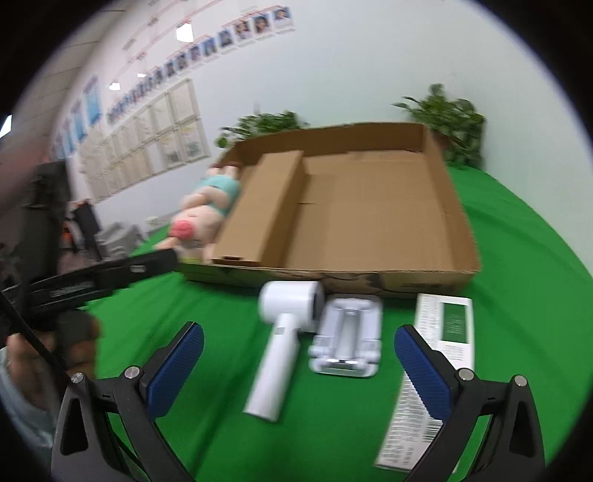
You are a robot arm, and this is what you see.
the pink plush pig located at (200, 215)-the shallow cardboard box located at (460, 226) closer to camera:
The shallow cardboard box.
camera proximity the point at (445, 366) vs the white hair dryer located at (285, 341):
The point at (445, 366).
the white stand located at (347, 341) depth (from camera):
19.6 cm.
the white-green packet located at (456, 326) depth:
15.8 cm.
camera range to the long brown carton located at (263, 211):
30.2 cm.
direct distance the point at (357, 427)–the white-green packet located at (456, 326):
12.1 cm.
depth of the point at (443, 108):
68.6 cm.
